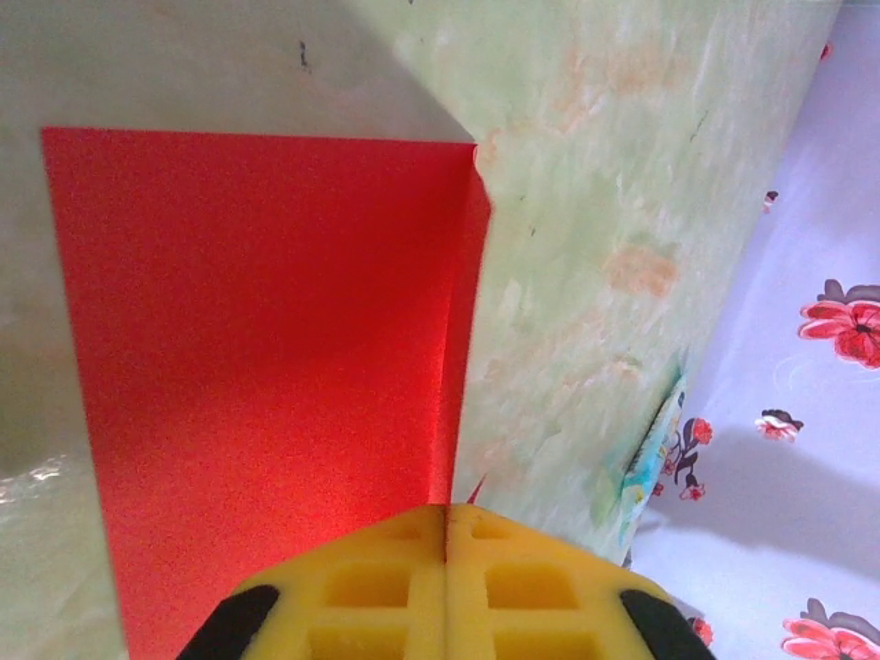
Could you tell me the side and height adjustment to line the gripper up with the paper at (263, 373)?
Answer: left: 0.037 m, up: 0.011 m
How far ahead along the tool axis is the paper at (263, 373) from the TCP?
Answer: 0.022 m
